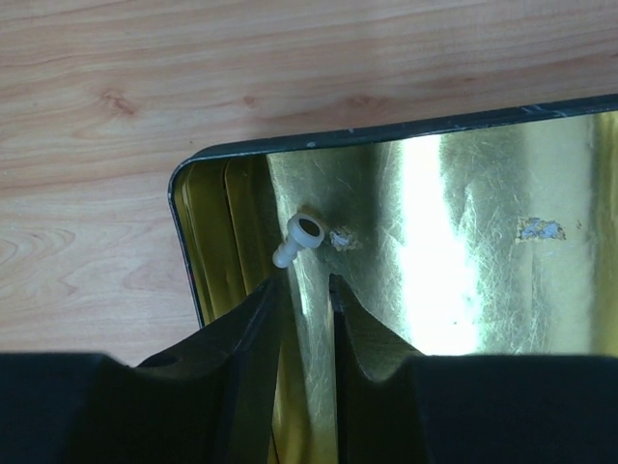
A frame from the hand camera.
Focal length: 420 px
camera range to the surface at [17, 319]: 21.5 centimetres
depth of the surface at [514, 39]: 15.0 centimetres
deeper object, the surface at [282, 375] vs the surface at [332, 291]: the surface at [282, 375]
the surface at [270, 187] distance from lens: 17.5 centimetres
camera-to-surface at [585, 249] distance: 16.4 centimetres
range to the surface at [39, 68]: 17.9 centimetres
Distance (the surface at [39, 68], the surface at [514, 39]): 19.3 centimetres
